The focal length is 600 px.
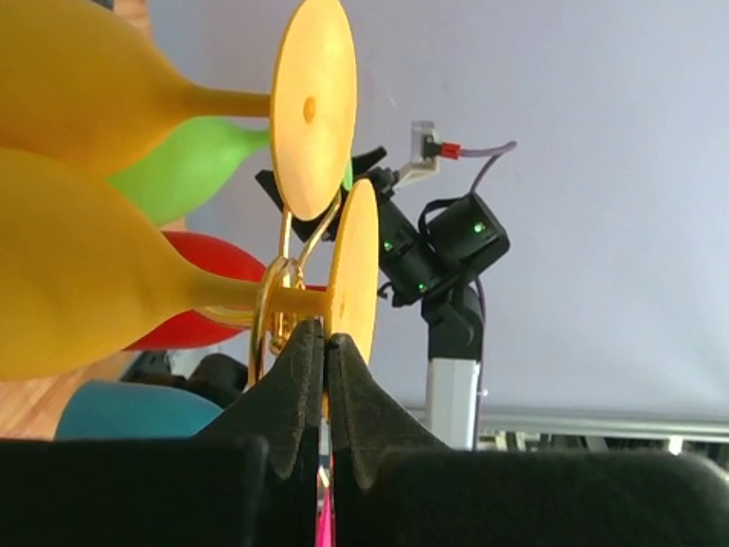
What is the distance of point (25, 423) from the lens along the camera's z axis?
554 millimetres

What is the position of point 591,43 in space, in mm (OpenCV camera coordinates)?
(302, -306, 803)

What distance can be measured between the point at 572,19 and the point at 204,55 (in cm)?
51.4

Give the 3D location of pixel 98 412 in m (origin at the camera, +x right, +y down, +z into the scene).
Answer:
(-0.151, 0.079, 0.332)

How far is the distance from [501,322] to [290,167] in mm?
853

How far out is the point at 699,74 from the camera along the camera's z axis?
0.81 m

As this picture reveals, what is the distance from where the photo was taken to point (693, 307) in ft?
3.11

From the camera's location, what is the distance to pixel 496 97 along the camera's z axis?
84.5cm

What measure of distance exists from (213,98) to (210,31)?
71.0 cm

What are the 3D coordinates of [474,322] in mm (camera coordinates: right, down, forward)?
(114, 51, 638)

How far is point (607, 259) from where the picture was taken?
0.93 meters

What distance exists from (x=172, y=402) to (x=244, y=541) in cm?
33.4

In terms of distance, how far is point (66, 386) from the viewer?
24.47 inches

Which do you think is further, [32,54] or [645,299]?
[645,299]

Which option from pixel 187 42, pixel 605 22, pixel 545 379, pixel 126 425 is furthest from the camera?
pixel 545 379

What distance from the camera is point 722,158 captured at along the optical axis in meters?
0.85

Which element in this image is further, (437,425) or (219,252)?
(437,425)

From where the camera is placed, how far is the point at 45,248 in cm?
16.2

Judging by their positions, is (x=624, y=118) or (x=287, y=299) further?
(x=624, y=118)

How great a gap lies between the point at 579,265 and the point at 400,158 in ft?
1.06

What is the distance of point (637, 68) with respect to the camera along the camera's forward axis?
2.655 feet

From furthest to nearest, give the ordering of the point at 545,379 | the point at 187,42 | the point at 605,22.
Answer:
the point at 545,379, the point at 187,42, the point at 605,22

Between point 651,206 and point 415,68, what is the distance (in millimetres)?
396
